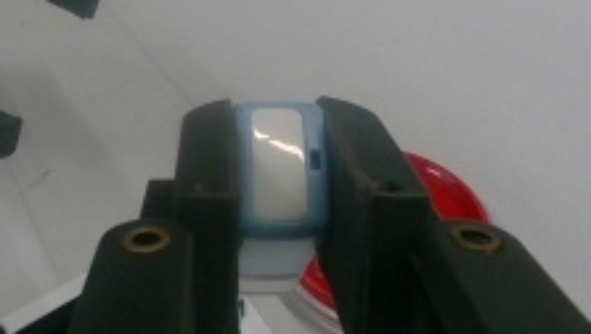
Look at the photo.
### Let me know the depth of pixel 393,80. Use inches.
11.6

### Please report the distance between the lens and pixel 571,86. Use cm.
28.8

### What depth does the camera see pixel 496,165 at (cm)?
25.7

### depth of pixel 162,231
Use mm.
71

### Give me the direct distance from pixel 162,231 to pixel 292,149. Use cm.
2.9

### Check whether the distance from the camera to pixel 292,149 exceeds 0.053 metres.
yes

